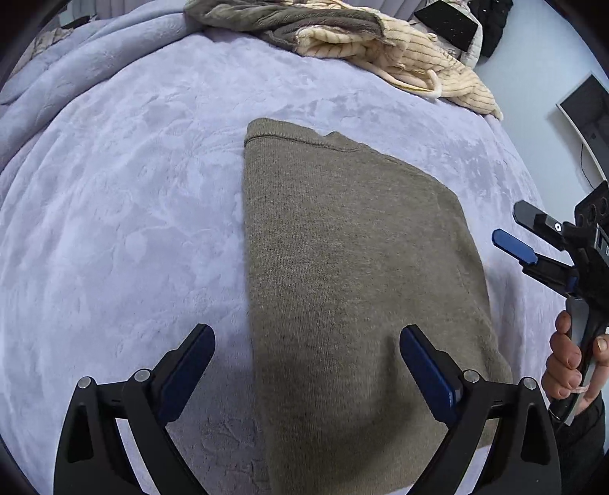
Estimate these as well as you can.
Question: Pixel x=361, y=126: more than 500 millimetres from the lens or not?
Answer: Nope

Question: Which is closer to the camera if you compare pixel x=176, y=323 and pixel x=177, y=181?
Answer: Pixel x=176, y=323

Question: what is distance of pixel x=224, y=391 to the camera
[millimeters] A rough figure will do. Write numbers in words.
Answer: One hundred twenty-seven millimetres

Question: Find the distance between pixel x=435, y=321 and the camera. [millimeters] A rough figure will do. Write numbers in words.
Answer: One hundred forty-three millimetres

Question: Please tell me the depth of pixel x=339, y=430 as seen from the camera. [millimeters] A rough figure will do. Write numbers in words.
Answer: One hundred one millimetres

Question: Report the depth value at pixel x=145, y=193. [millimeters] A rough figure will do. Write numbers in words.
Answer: One hundred fifty-three millimetres

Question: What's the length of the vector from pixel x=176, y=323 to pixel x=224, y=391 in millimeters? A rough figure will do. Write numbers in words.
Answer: Fifty-five millimetres

